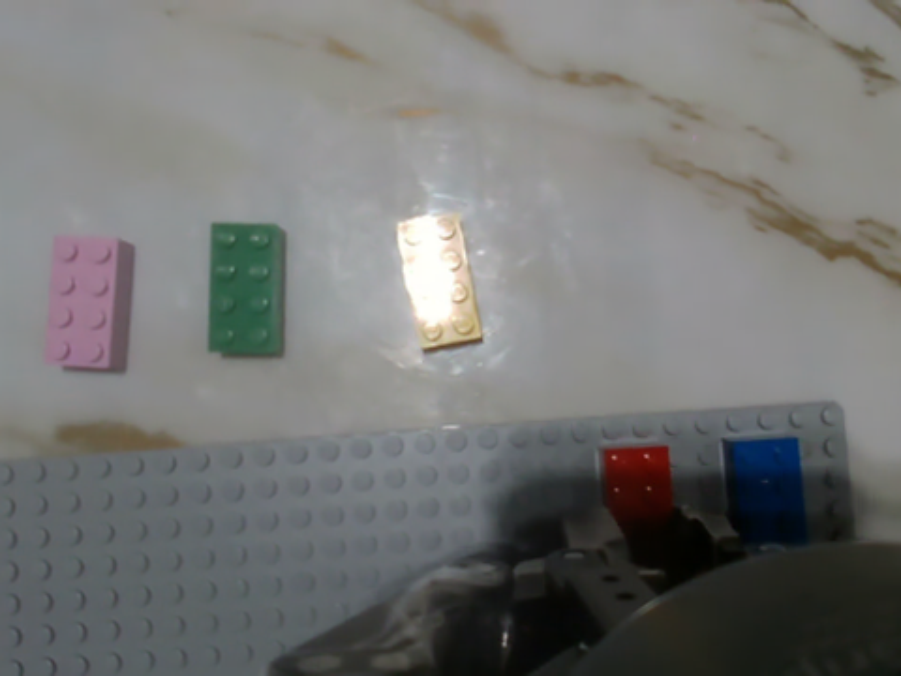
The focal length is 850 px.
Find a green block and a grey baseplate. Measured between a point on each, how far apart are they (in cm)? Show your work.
Green block: pixel (246, 243), depth ~ 21.2 cm
Grey baseplate: pixel (158, 562), depth ~ 21.2 cm
Gap in the image plane ~ 8.2 cm
Depth gap = 21.2 - 21.2 = 0.0 cm
Straight-line distance = sqrt(gap in the image plane**2 + depth gap**2) = sqrt(8.2**2 + 0.0**2) = 8.2 cm
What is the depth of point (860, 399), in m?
0.221
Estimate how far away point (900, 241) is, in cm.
22.4
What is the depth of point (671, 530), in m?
0.196
